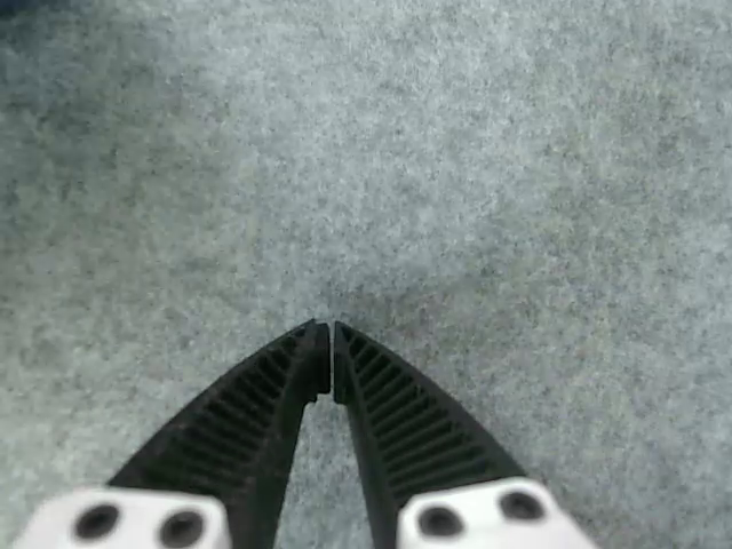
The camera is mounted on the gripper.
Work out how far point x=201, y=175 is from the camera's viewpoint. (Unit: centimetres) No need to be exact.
14 centimetres
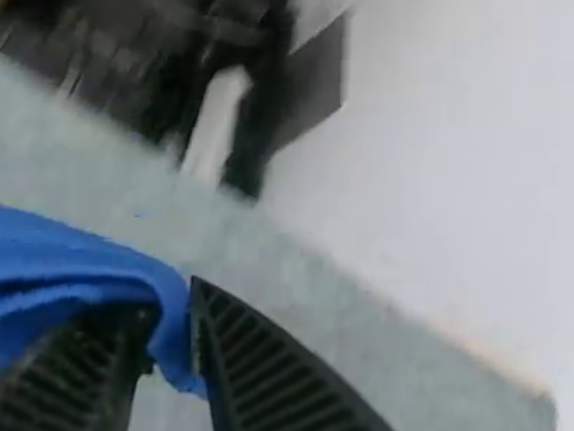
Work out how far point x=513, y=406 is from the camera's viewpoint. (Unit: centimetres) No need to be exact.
51 centimetres
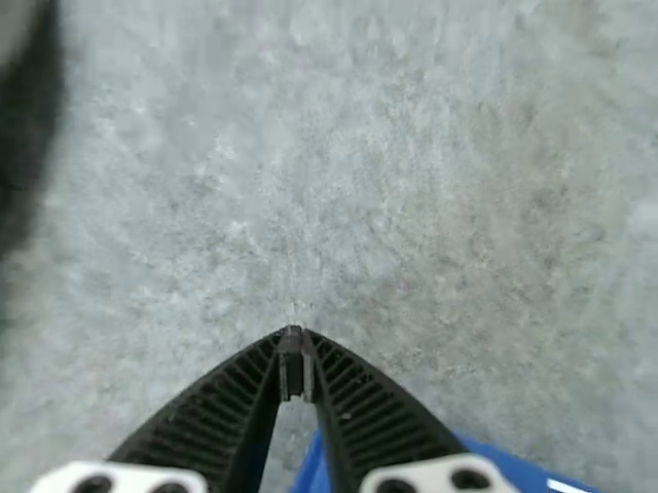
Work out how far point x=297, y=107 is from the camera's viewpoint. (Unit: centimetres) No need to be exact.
15 centimetres
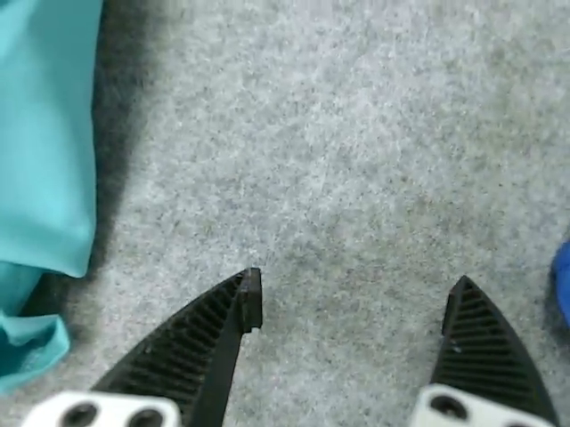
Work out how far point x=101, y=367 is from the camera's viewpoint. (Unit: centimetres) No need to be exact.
14 centimetres
